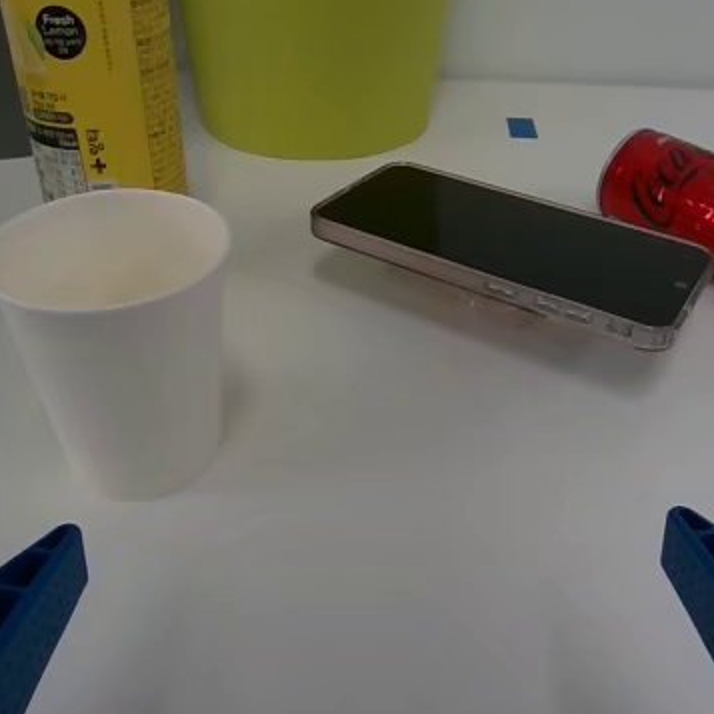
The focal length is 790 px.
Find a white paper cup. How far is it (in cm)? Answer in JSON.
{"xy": [119, 325], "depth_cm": 20.5}
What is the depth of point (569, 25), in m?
0.609
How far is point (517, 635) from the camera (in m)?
0.220
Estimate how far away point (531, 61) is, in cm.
62.6
